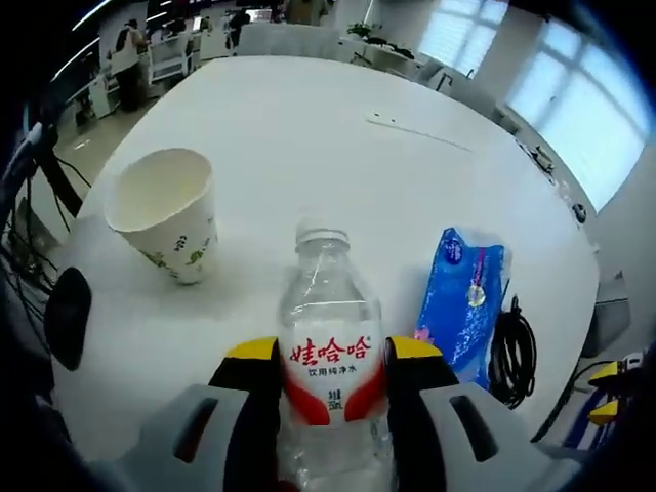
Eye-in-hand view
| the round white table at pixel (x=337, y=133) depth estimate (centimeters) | 28.5 |
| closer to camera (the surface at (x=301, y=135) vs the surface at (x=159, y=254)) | surface at (x=159, y=254) |
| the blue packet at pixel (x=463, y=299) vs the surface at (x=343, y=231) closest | blue packet at pixel (x=463, y=299) |
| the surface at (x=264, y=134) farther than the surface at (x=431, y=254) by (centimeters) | 4.6 |
